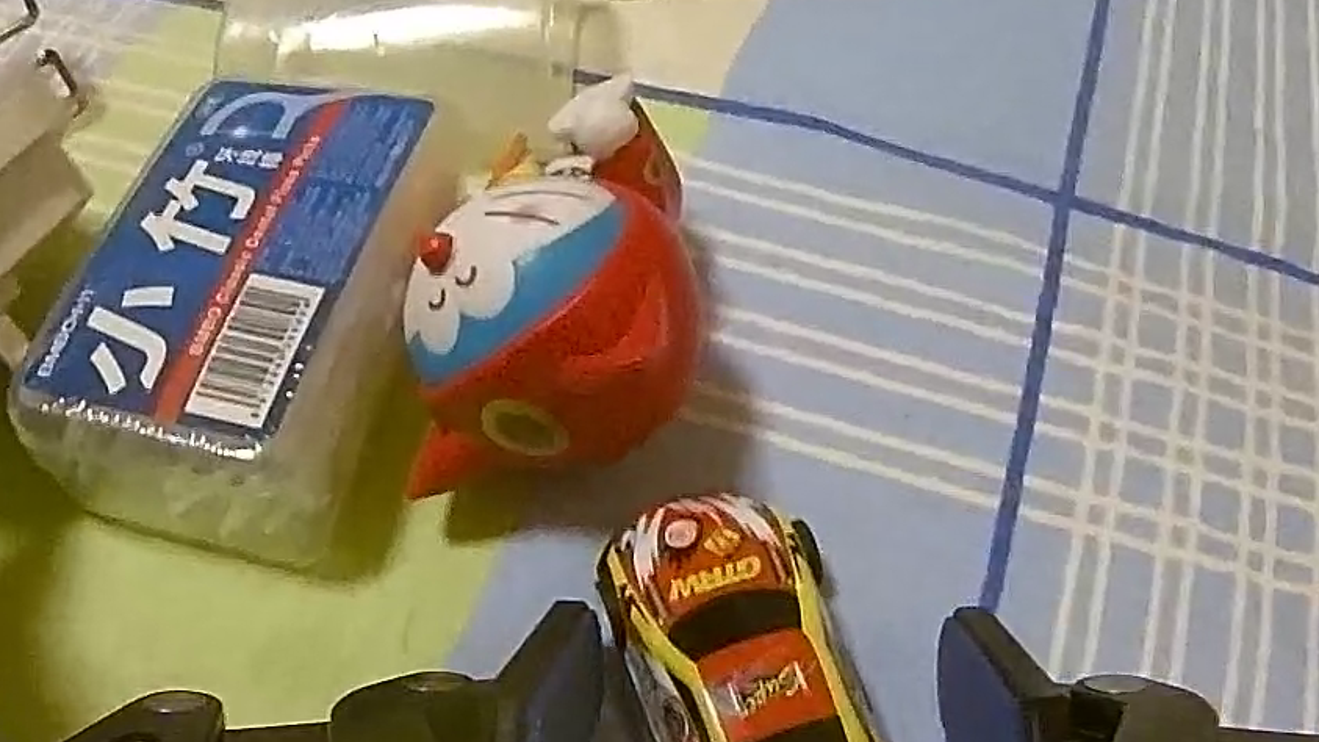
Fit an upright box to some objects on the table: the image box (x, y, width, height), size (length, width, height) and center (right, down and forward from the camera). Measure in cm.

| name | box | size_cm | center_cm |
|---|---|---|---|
| red cat figurine | [404, 83, 299, 415] | [6.2, 4.3, 4.5] | [-1.6, -1.3, 18.6] |

